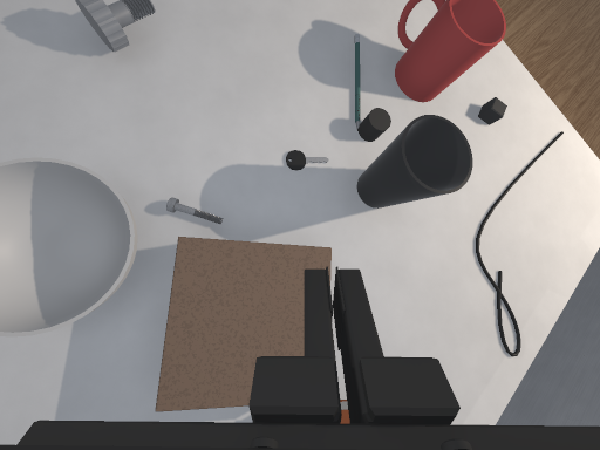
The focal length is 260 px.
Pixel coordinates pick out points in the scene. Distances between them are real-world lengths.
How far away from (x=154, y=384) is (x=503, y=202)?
0.502 m

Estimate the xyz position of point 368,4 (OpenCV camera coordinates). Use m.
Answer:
(0.102, -0.329, 0.382)

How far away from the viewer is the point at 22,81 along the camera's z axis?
0.852 feet

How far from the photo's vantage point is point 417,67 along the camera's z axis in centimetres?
33.3

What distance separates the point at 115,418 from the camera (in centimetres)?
23.5

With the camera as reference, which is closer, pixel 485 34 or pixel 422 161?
pixel 422 161

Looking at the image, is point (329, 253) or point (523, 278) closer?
point (329, 253)

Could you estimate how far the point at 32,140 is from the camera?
0.254 m

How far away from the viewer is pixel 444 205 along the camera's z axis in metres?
0.358

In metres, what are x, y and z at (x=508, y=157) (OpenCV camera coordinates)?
(0.324, -0.105, 0.400)

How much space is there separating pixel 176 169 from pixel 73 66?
15.1 cm

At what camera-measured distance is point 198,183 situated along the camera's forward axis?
28.5 centimetres

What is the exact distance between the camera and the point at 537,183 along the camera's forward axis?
0.406m

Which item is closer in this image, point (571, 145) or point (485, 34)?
point (485, 34)

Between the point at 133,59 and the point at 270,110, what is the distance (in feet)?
0.526

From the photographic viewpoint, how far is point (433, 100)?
382mm

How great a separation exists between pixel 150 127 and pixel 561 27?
2426mm
